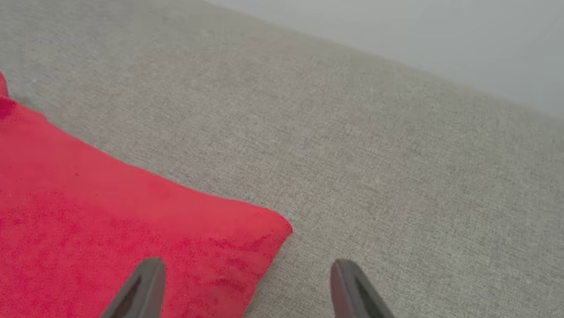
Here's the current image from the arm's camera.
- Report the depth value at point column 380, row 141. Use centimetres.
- 27.4 cm.
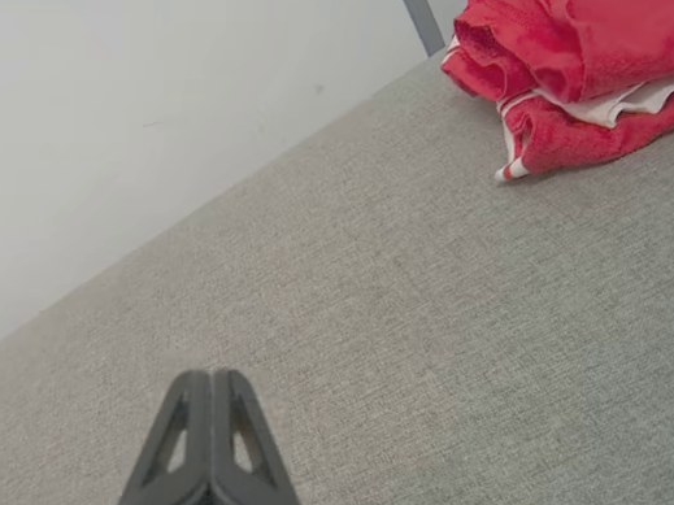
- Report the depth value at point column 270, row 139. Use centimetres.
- 62.9 cm.
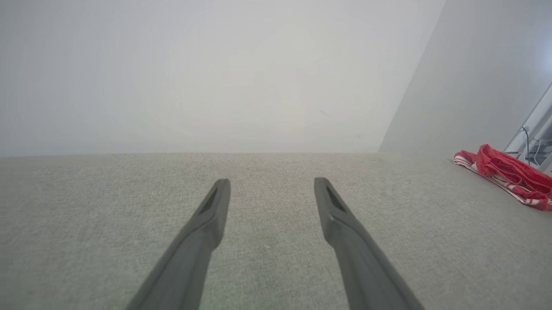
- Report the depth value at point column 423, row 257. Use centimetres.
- 17.8 cm.
